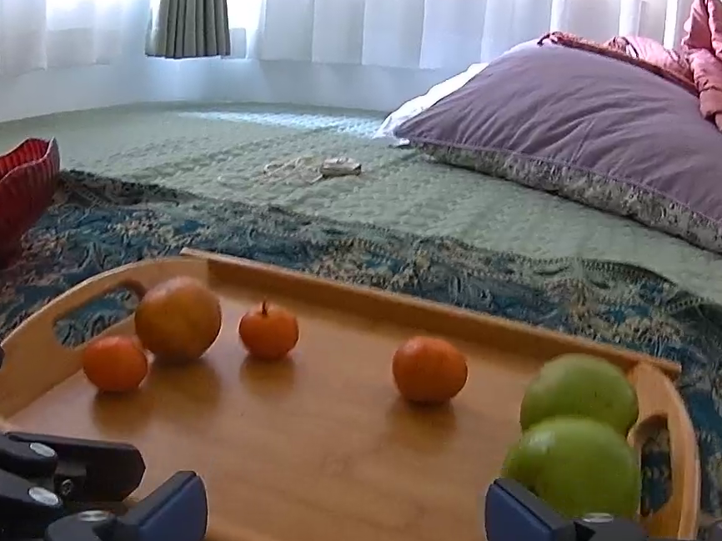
Query: Which object has less sideways clearance from the picture's left border, the larger orange at column 427, row 364 or the green apple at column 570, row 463?
Result: the larger orange
Query: Suppose the green apple stays put and the larger orange at column 427, row 364 gets nudged away from it. Seen from the camera, does the larger orange at column 427, row 364 slide left or right?
Result: left
Query: In OpenGL-style texture coordinates with v = 0 at the bottom of the image, which has the greater v, the green apple or the larger orange at column 427, row 364?
Result: the larger orange
Query: Looking from the bottom of the picture upward, is the green apple seen earlier than the larger orange at column 427, row 364?
Result: yes
Query: Suppose a cable pulls the larger orange at column 427, row 364 and the green apple toward the lens at the same speed. Does the green apple arrive first?
Result: yes
Query: Suppose someone stood far beyond both objects, looking straight back toward the camera. Which would be nearer to them, the larger orange at column 427, row 364 or the green apple?
Result: the larger orange
